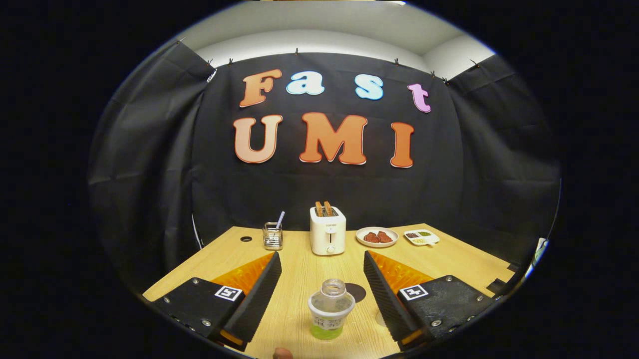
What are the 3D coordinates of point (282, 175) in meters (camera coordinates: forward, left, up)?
(0.800, 0.208, 0.063)

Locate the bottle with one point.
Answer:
(330, 306)

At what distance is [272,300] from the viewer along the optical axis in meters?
0.283

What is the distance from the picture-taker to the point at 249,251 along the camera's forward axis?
519 mm

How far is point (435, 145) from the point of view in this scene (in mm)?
862

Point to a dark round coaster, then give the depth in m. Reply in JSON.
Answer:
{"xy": [355, 292], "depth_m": 0.315}

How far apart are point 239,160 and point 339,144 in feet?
1.759

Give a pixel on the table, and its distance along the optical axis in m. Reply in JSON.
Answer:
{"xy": [299, 269], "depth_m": 0.436}

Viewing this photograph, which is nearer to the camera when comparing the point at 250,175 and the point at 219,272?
the point at 219,272

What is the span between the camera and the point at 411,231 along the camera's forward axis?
67.5 centimetres

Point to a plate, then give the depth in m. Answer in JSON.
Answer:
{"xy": [377, 237], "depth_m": 0.647}

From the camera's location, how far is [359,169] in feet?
2.696

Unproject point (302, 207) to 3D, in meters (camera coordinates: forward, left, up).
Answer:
(0.817, 0.107, -0.125)

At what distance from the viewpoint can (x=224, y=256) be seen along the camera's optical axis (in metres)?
0.451

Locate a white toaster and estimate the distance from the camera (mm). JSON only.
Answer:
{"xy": [327, 231], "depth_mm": 495}

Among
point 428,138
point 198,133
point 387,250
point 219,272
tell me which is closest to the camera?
point 219,272

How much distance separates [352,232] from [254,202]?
0.525 metres

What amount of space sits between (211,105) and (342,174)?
95.9 centimetres

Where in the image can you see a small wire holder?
(272, 235)

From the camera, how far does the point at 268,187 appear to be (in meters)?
0.803

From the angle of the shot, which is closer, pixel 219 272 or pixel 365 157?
pixel 219 272

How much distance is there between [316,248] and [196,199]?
2.466ft

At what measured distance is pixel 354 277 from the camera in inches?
15.50
